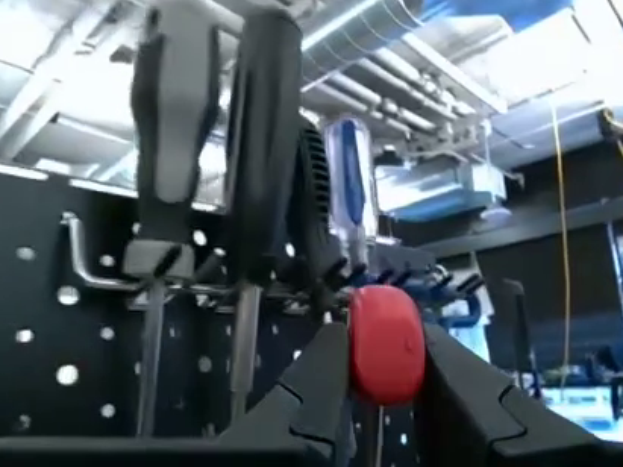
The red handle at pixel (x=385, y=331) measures 1.3 cm across.
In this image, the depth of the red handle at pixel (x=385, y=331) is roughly 8.8 cm.
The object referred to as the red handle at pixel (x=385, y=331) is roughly 2.3 cm long.
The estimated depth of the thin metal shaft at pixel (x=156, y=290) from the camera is 17.8 cm.
